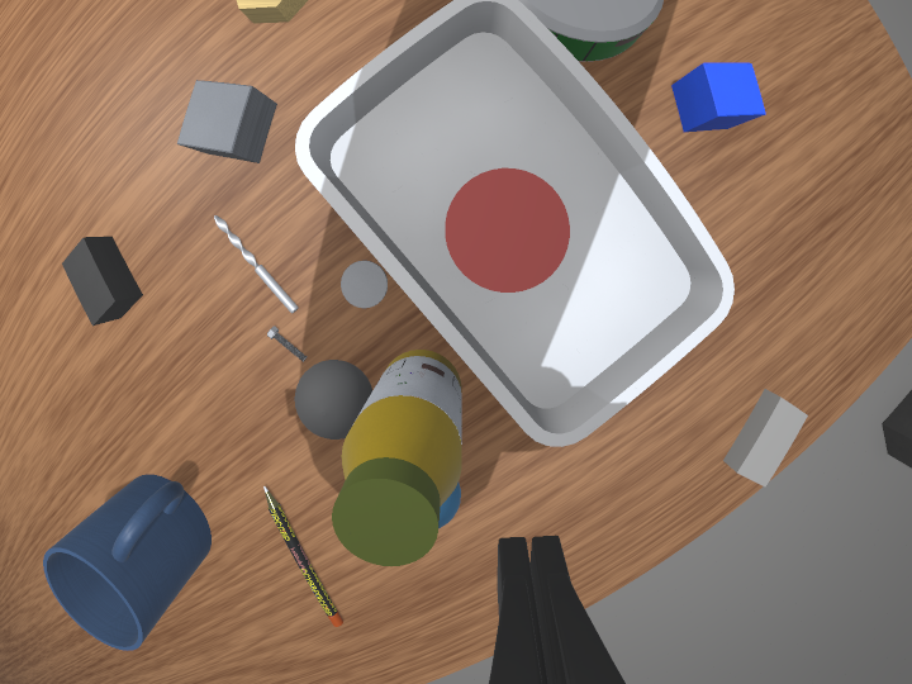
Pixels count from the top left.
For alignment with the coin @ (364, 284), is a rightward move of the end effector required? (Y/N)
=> N
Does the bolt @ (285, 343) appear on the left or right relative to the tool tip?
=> left
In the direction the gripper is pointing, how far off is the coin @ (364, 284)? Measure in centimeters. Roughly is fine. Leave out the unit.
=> 16
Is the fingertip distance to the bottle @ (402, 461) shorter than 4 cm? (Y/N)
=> N
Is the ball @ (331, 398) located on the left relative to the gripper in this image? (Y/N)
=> Y
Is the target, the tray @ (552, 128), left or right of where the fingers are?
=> right
